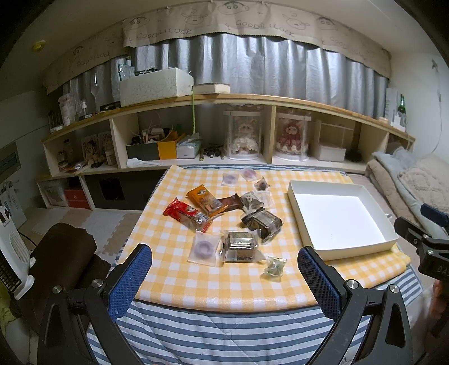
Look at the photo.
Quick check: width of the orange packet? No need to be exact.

5 cm.

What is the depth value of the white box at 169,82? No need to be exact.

55 cm.

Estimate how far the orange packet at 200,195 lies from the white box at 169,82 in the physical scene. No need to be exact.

44 cm.

